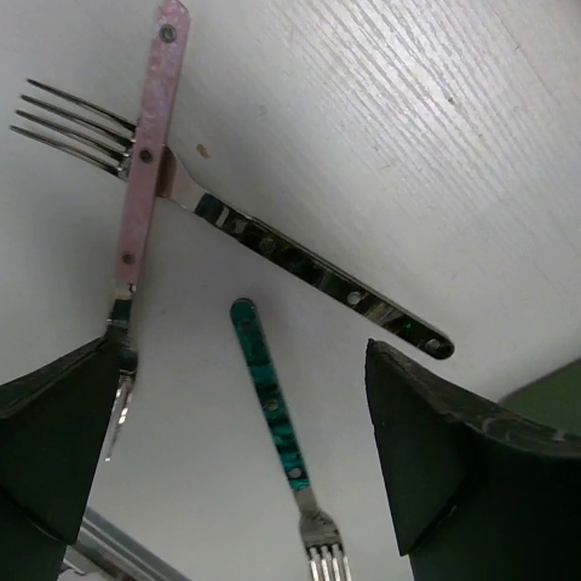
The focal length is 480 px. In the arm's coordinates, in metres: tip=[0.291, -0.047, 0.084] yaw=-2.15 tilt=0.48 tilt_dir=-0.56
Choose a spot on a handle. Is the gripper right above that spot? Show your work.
Handle: at (245, 317)
Spot straight below the gripper: (247, 265)
Gap right in the picture: about -0.001 m
Gap up in the picture: about -0.024 m
Picture right, in the arm's axes = (cos(yaw), sin(yaw)) = (cos(-2.15), sin(-2.15)) = (-0.547, -0.837)
Picture up, in the arm's axes = (-sin(yaw), cos(yaw)) = (0.837, -0.547)
Move = gap right * picture right + gap up * picture up = -0.001 * (-0.547, -0.837) + (-0.024) * (0.837, -0.547) = (-0.020, 0.014) m
Target = tip + move = (0.291, -0.047) + (-0.020, 0.014) = (0.271, -0.033) m
Length of the move = sqrt((-0.020)^2 + 0.014^2) = 0.024 m
Lined up (within 0.02 m)? 0.024 >= 0.02, so no
